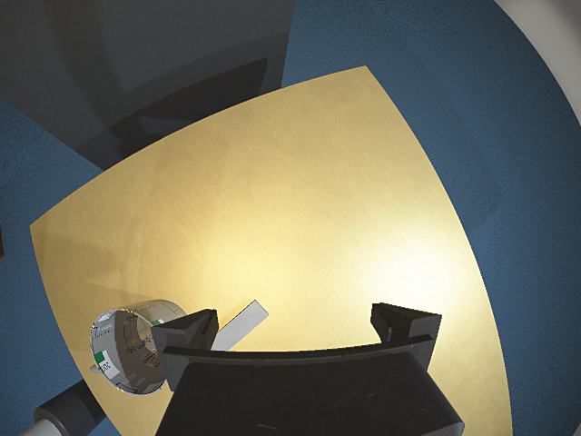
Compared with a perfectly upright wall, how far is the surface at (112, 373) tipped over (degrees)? 1 degree
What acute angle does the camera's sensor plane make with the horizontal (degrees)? 12 degrees
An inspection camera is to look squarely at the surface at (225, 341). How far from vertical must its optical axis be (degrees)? 0 degrees
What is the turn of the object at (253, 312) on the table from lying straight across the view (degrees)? 42 degrees
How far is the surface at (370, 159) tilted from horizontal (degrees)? 0 degrees
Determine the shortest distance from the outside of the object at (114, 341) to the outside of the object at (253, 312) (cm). 1.1 cm
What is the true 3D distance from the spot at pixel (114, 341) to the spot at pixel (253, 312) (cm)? 15.7 cm
